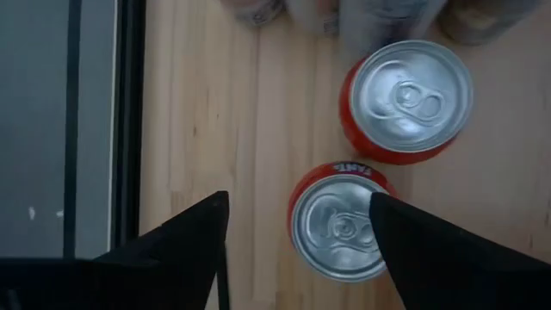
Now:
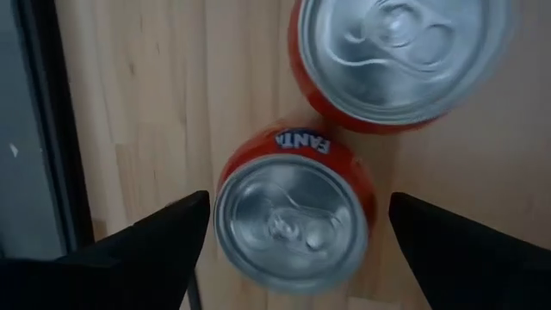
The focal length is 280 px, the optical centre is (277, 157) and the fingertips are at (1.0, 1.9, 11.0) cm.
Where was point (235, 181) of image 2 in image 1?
[308, 195]
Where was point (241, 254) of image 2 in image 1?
[308, 253]
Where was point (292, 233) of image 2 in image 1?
[349, 232]
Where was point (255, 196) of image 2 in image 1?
[322, 206]
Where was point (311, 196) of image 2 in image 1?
[361, 202]
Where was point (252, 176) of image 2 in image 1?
[320, 192]
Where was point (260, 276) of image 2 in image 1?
[322, 271]
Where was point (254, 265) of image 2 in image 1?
[317, 261]
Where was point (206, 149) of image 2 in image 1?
[250, 197]
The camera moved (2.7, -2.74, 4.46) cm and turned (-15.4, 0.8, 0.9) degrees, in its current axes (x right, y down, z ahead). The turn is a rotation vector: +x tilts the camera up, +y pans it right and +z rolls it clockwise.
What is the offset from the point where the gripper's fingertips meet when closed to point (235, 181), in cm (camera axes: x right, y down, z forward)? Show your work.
Same point in image 1: (308, 195)
Lens distortion: small
Without the rotation = (308, 195) rotated by (15.4, -0.8, -0.9) degrees = (304, 119)
Shift in x = 304 - 235 = 69 px
Pixels from centre = 304 - 277 = 27 px
Depth = (focal length · move right - pixels from centre · move ahead) / shift = (280 · 2.7 - 27 · 4.46) / 69 = (756 - 120.42) / 69 = 635.58 / 69 = 9.2 cm
Right of the camera = (x - centre x) · depth / focal length = (235 - 277) · 9.2 / 280 = -1.4 cm
Down from the camera = (y - centre y) · depth / focal length = (181 - 157) · 9.2 / 280 = 0.8 cm
From the fingertips = (right, down, depth) - fingertips = (-1.4, 0.8, 9.2) - (1.0, 1.9, 11.0) = (-2.4, -1.1, -1.8) cm
If I closed now, would that point be between the fingertips? maybe
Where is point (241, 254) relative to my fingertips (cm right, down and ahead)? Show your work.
Same point in image 1: (308, 253)
Lens distortion: small
Without the rotation = (308, 253) rotated by (15.4, -0.8, -0.9) degrees = (303, 174)
Shift in y = 174 - 254 = -80 px
Pixels from centre = 174 - 157 = 17 px
Depth = (focal length · move down - pixels from centre · move ahead) / shift = (280 · (-2.74) - 17 · 4.46) / (-80) = (-767.2 - 75.82) / (-80) = -843.02 / (-80) = 10.5 cm
Right of the camera = (x - centre x) · depth / focal length = (241 - 277) · 10.5 / 280 = -1.4 cm
Down from the camera = (y - centre y) · depth / focal length = (254 - 157) · 10.5 / 280 = 3.6 cm
From the fingertips = (right, down, depth) - fingertips = (-1.4, 3.6, 10.5) - (1.0, 1.9, 11.0) = (-2.4, 1.7, -0.5) cm
If I closed now, would that point be between the fingertips? maybe
